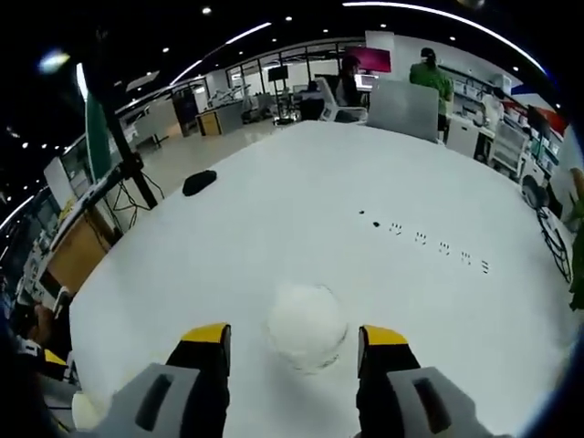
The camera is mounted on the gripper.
What's the depth of the spot at pixel 454,219 in this frame?
Answer: 26 centimeters
How much distance separates the camera from the spot at pixel 196,199?
Answer: 41 centimeters
what depth is the single inverted white paper cup at 307,324 at
Answer: 11 centimeters
Give an estimate of the distance between the spot at pixel 447,288 and the single inverted white paper cup at 307,324.
Answer: 20 centimeters
distance camera the spot at pixel 218,171
Answer: 51 centimeters
